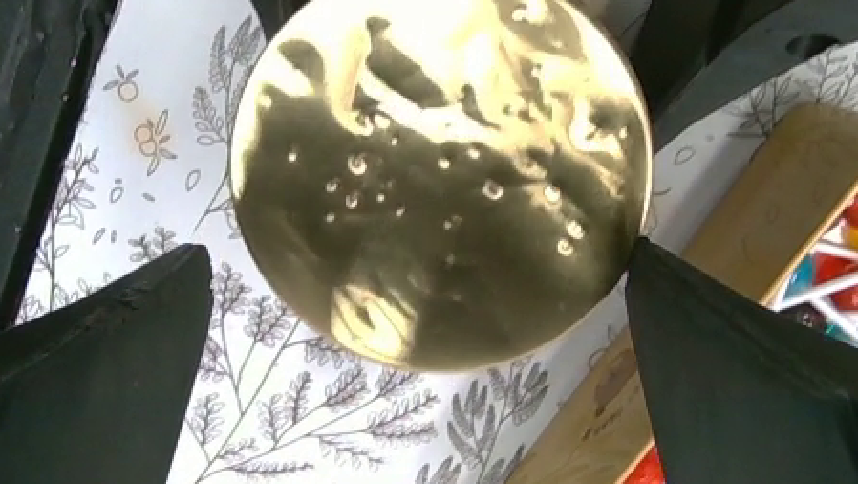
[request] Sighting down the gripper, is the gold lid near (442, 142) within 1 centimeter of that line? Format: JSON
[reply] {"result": false}
